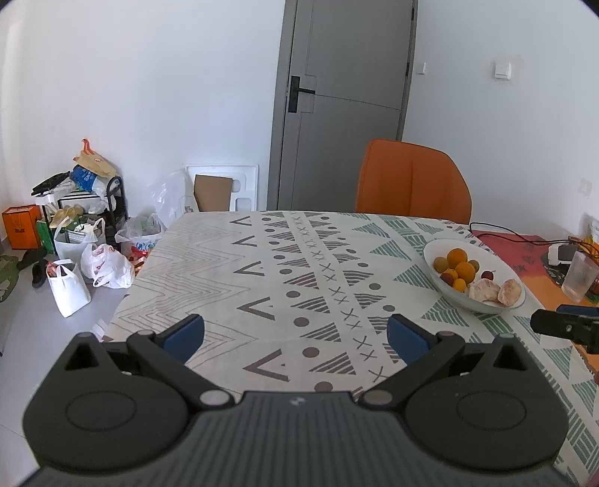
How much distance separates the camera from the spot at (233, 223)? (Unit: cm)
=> 53.7 centimeters.
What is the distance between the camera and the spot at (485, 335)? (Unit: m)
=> 0.319 meters.
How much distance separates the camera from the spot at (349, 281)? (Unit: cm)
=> 40.6 centimeters.
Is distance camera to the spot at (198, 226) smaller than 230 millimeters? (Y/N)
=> N.
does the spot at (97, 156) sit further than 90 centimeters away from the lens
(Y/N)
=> Y.
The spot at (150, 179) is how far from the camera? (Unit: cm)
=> 160.0 centimeters.
